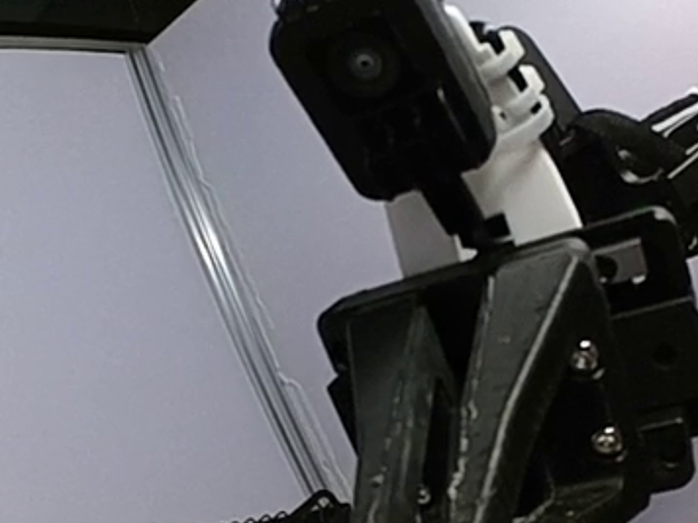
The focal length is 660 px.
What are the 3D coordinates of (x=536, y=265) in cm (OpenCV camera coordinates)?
(4.0, 0.1, 13.6)

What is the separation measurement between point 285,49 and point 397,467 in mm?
86

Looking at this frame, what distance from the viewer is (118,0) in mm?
2960

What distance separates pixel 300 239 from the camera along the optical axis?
923mm

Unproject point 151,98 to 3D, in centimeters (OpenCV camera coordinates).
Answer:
(-31.6, -26.0, 100.6)

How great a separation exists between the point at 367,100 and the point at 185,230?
894mm

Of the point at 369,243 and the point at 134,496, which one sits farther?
the point at 369,243

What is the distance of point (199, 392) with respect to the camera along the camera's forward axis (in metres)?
0.892

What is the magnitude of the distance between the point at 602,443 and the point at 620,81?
2.035 feet

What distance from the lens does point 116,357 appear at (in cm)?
81.1

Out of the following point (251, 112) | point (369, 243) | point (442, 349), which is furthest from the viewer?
point (251, 112)

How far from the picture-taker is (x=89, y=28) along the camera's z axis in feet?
9.215

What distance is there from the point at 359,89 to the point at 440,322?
57 mm

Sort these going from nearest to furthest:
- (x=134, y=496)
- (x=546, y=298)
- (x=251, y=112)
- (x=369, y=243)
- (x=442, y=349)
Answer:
(x=546, y=298), (x=442, y=349), (x=134, y=496), (x=369, y=243), (x=251, y=112)

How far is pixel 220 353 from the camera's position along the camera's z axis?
3.133ft

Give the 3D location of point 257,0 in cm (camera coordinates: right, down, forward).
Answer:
(-13.4, -36.9, 88.7)

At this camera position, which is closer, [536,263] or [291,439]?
[536,263]

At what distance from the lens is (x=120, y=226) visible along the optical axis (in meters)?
0.895

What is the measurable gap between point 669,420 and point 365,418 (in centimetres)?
7.4

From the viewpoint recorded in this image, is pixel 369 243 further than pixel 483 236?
Yes

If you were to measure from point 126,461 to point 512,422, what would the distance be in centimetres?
75.0

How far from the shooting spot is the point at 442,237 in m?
0.170

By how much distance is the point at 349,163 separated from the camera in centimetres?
14.9
